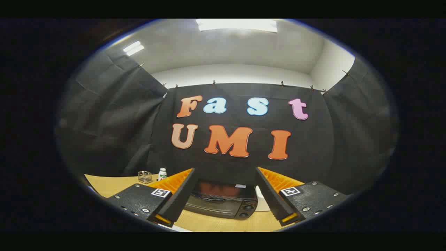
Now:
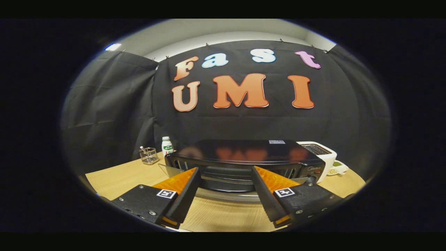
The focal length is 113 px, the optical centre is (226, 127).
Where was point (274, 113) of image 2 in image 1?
[252, 161]
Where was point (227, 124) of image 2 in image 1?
[212, 166]
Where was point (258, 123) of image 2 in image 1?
[237, 169]
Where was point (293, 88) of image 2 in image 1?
[273, 143]
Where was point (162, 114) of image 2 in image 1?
[159, 143]
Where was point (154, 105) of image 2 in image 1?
[154, 133]
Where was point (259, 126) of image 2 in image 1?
[238, 171]
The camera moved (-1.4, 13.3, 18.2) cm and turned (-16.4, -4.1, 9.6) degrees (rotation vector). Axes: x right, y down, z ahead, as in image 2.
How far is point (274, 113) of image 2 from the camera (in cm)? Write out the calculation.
Match in image 1: (252, 161)
Lens distortion: too large to triangulate
Estimated depth: about 64.5 cm
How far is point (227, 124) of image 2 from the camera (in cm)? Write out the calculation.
Match in image 1: (212, 166)
Lens distortion: too large to triangulate
Estimated depth: about 74.3 cm
